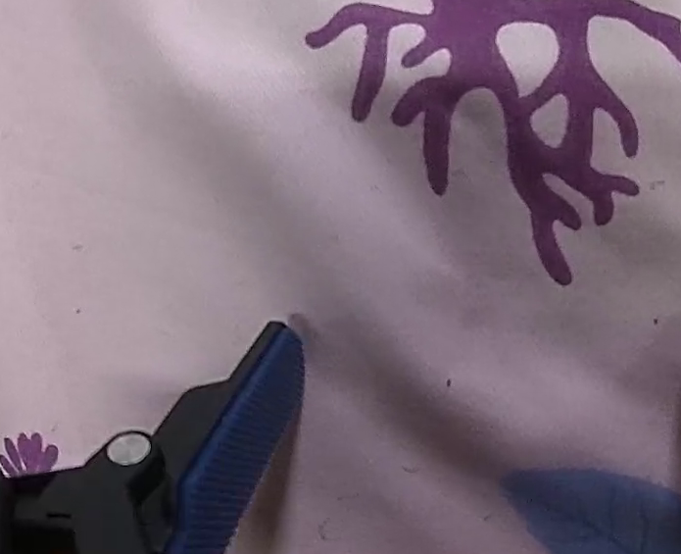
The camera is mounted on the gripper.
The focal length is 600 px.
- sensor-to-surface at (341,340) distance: 12.6 centimeters
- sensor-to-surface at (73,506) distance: 8.0 centimeters
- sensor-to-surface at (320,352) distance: 12.7 centimeters
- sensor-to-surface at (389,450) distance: 12.3 centimeters
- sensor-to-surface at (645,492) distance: 11.2 centimeters
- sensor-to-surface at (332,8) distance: 12.9 centimeters
